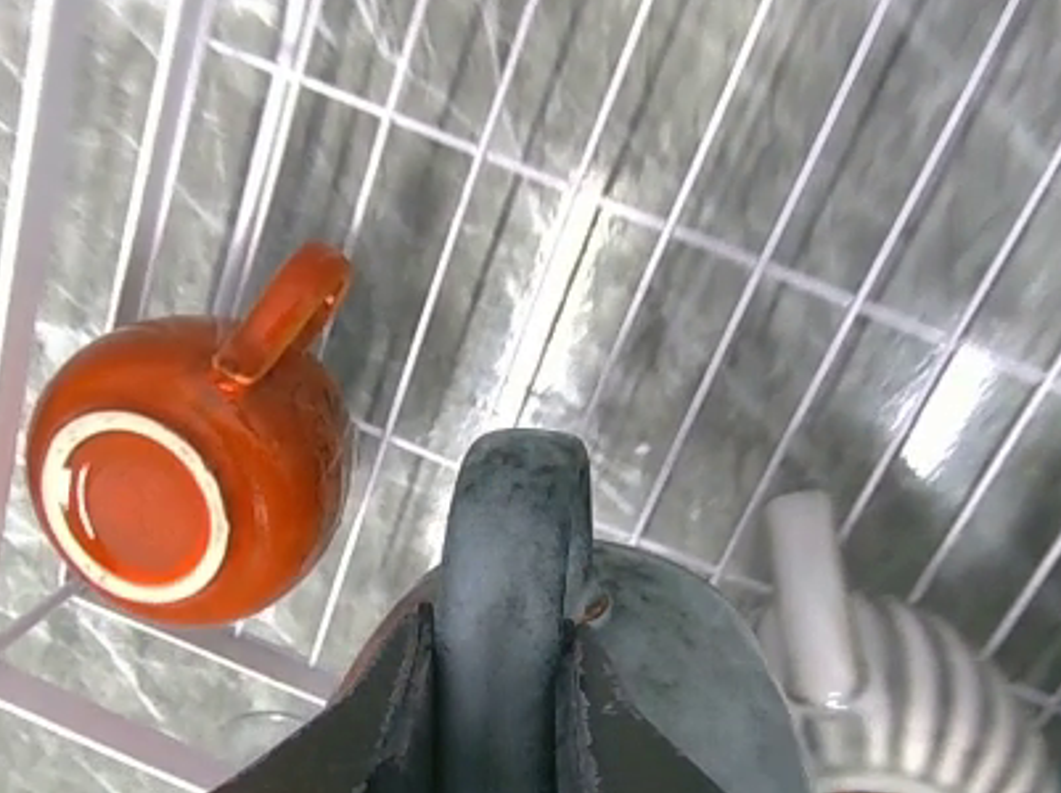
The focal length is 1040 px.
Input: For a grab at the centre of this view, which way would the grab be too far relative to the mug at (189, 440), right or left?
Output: right
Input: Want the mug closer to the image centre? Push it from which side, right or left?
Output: left
